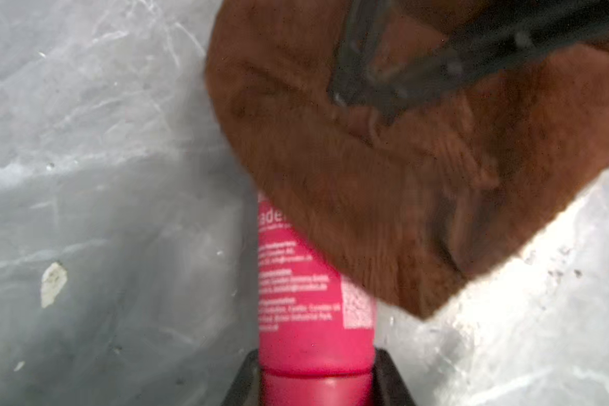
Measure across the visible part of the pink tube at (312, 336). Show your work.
True size ≈ 2.9 cm
Opposite edges: (259, 336), (373, 336)
Size in pixels = 373 − 259 = 114 px
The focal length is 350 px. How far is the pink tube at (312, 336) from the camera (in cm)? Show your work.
Distance = focal length × true size / size in pixels = 350 × 2.9 / 114 = 8.9 cm
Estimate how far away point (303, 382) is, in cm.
8.1
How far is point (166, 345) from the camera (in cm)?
11.2
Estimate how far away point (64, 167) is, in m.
0.12
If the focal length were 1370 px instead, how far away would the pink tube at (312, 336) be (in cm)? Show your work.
Distance = focal length × true size / size in pixels = 1370 × 2.9 / 114 = 34.9 cm
